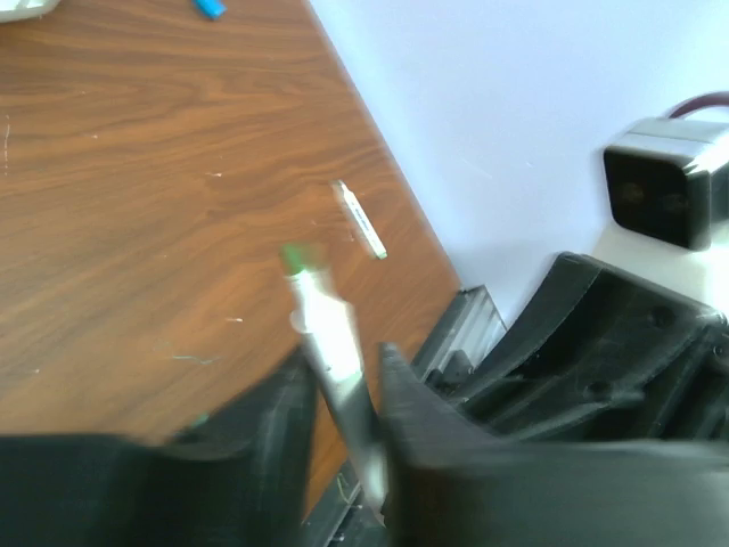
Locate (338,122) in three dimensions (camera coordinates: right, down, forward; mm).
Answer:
(-46, -217, 622)

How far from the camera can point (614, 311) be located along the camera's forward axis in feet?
0.520

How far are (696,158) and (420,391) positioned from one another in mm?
126

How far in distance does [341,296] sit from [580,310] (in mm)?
340

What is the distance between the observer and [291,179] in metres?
0.491

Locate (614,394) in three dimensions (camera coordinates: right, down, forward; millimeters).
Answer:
(79, 38, 143)

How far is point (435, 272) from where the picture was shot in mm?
693

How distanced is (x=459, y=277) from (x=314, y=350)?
2.390 feet

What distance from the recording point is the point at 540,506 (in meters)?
0.031

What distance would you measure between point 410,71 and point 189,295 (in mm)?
554

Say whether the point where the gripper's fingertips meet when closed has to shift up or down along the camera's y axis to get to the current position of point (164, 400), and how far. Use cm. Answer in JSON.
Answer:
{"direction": "down", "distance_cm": 5.9}

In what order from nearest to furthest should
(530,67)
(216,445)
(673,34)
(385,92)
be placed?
(216,445) → (673,34) → (530,67) → (385,92)

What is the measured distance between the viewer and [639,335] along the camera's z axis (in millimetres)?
149

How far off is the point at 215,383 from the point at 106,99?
0.781 feet

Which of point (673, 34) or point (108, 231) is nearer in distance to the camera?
point (108, 231)

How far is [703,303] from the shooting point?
149 mm

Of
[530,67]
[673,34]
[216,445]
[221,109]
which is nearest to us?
[216,445]

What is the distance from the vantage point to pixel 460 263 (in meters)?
0.804

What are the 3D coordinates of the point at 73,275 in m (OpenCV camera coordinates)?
(-0.191, -0.001, 0.281)

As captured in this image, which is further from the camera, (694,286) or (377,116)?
(377,116)

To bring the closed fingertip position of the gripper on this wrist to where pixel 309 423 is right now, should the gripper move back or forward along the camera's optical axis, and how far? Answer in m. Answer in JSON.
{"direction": "back", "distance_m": 0.025}

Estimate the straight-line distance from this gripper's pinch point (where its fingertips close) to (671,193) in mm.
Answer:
127

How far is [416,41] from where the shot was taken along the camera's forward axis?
700 mm

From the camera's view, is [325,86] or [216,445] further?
[325,86]

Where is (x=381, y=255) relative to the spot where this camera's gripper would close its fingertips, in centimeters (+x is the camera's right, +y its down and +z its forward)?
(2.0, -5.2, 42.8)

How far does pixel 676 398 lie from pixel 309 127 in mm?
506

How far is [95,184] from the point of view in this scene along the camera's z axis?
0.314 meters
